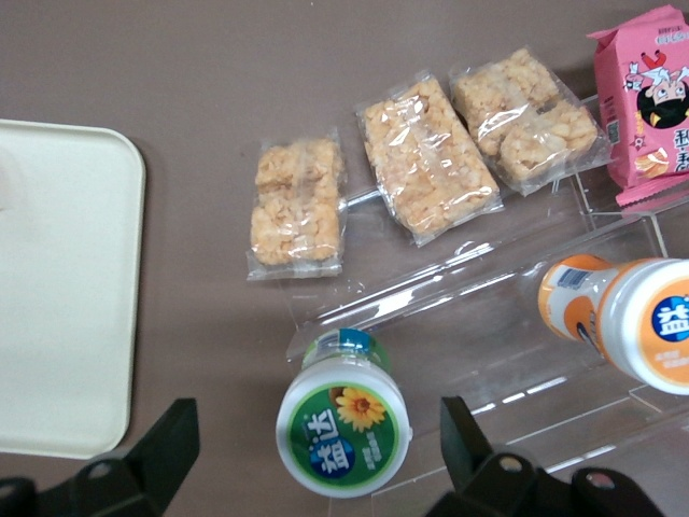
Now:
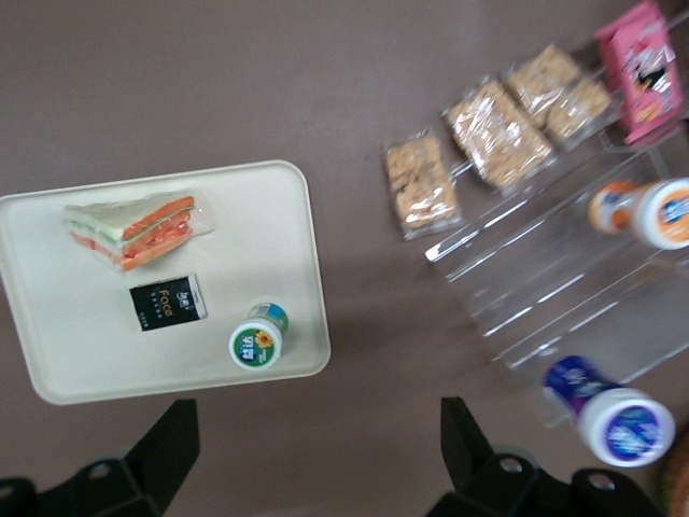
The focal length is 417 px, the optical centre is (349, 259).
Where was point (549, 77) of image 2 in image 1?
[514, 86]
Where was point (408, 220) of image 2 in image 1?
[256, 249]
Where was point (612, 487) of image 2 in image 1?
on the gripper
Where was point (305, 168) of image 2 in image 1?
[152, 149]
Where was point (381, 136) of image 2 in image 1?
[267, 127]
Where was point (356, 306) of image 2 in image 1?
[182, 366]
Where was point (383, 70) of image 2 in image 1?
[288, 39]
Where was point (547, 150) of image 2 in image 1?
[491, 187]
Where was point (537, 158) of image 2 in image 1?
[474, 197]
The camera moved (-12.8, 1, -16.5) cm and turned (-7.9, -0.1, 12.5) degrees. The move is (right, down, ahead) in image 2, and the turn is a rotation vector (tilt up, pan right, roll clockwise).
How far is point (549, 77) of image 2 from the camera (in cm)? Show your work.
Match in image 1: (514, 86)
Lens distortion: small
With the camera's turn undone = (514, 86) rotated by (7.9, 0.1, -12.5) degrees = (476, -21)
Disparity in y = -21 - 77 = -98 px
Pixels from centre = -21 - 259 = -280 px
Depth = (focal length × move down - pixels from centre × move ahead) / disparity = (417 × 1 - (-280) × (-16.5)) / (-98) = (417 - 4620) / (-98) = -4203 / (-98) = 42.9 cm
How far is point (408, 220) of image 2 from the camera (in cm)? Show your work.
Match in image 1: (256, 249)
Lens distortion: small
With the camera's turn undone = (256, 249) rotated by (7.9, 0.1, -12.5) degrees = (250, 212)
Disparity in x = 250 - 408 = -158 px
Pixels from centre = 250 - 349 = -99 px
Depth = (focal length × move right - pixels from centre × move ahead) / disparity = (417 × (-12.8) - (-99) × (-16.5)) / (-158) = (-5337.6 - 1633.5) / (-158) = -6971.1 / (-158) = 44.1 cm
